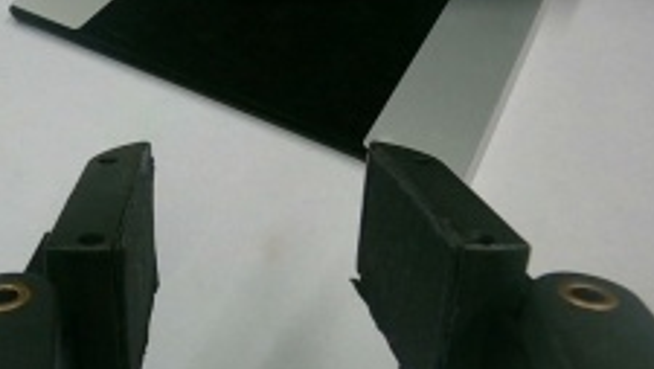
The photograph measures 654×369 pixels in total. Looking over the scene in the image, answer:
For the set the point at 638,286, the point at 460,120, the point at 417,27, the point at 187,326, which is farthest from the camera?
the point at 417,27

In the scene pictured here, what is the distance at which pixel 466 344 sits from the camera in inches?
3.38

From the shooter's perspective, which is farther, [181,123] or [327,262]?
[181,123]

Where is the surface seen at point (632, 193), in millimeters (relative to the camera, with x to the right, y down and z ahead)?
(84, 3, 193)

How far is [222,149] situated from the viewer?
180 mm

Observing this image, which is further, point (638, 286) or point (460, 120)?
point (460, 120)

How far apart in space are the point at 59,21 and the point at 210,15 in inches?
1.98

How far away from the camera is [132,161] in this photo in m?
0.101

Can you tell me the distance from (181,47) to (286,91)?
1.48 inches

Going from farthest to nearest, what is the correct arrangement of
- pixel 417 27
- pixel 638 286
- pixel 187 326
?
pixel 417 27 > pixel 638 286 > pixel 187 326

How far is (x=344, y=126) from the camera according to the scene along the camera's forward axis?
190 millimetres

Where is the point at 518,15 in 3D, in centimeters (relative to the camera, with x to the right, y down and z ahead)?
(6.6, -5.9, 24.1)

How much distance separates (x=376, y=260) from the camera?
109 mm

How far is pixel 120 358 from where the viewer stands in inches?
3.05

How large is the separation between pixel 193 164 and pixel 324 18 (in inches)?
3.03

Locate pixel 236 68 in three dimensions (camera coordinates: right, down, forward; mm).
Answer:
(-29, -36, 198)

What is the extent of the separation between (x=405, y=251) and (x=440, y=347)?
0.016 metres

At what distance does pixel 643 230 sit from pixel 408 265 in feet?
0.372

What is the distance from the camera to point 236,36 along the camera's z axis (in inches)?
8.21

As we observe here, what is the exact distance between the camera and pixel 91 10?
0.208 metres

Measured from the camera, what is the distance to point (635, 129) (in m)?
0.212

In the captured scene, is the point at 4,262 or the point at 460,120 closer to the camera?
the point at 4,262

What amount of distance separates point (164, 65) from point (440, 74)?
88 mm
